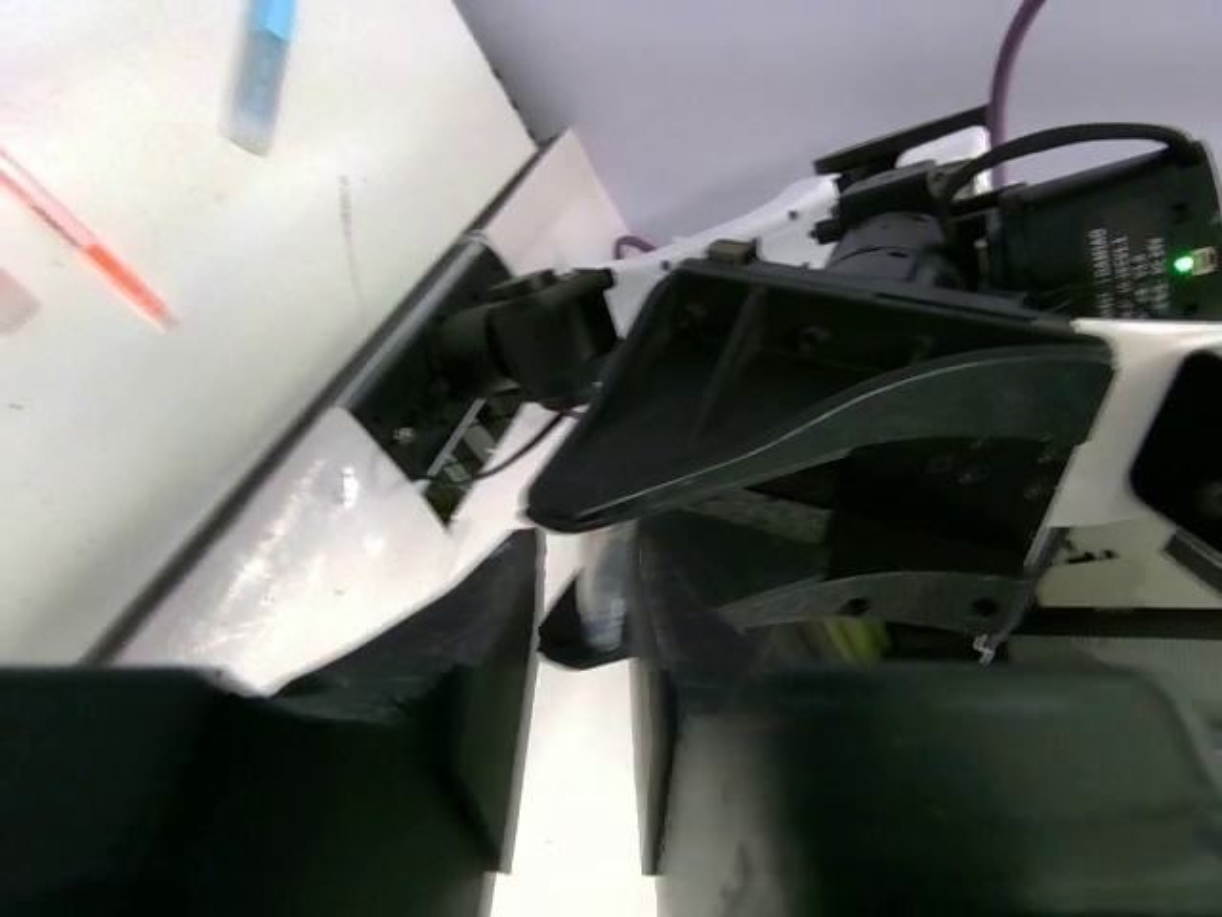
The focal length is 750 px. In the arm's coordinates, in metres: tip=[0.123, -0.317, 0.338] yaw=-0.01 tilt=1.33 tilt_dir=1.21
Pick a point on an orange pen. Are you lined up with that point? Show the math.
Orange pen: pixel (14, 176)
Going straight down, the gripper lands at: (8, 607)
Error right in the picture: about -0.036 m
Error up in the picture: about 0.199 m
Picture right, in the arm's axes = (cos(yaw), sin(yaw)) = (cos(-0.01), sin(-0.01)) = (1.000, -0.010)
Picture up, in the arm's axes = (-sin(yaw), cos(yaw)) = (0.010, 1.000)
Move = error right * picture right + error up * picture up = -0.036 * (1.000, -0.010) + 0.199 * (0.010, 1.000) = (-0.034, 0.199) m
Target = tip + move = (0.123, -0.317) + (-0.034, 0.199) = (0.089, -0.118) m
Length of the move = sqrt((-0.034)^2 + 0.199^2) = 0.202 m
Lined up (within 0.02 m)? 0.202 >= 0.02, so no
